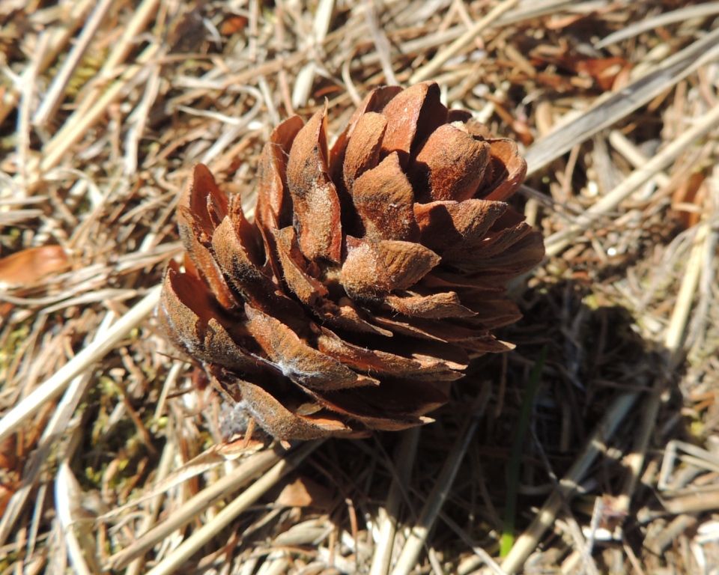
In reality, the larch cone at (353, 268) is 1 inch wide.
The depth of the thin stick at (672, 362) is 3 inches.
